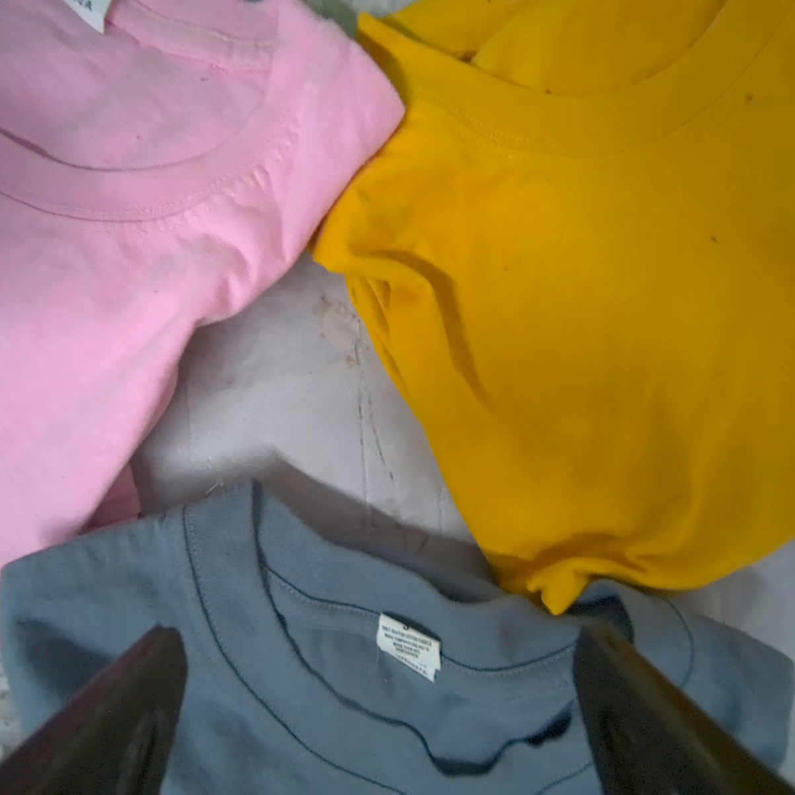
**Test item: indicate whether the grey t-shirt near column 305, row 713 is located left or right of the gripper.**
My answer: left.

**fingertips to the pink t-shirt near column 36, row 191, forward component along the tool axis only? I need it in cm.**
11.0 cm from the fingertips.

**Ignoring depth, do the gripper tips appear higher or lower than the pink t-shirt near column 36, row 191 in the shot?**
The gripper tips are lower in the shot.

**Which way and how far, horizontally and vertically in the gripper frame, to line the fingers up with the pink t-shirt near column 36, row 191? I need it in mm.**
Move 126 mm left and 77 mm up.

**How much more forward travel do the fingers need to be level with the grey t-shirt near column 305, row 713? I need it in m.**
Close to 0.045 m.

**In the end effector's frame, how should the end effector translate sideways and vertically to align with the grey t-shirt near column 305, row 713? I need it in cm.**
Go 3.2 cm left and 10.1 cm down.

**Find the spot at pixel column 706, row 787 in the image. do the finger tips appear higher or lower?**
The finger tips are higher in the image.

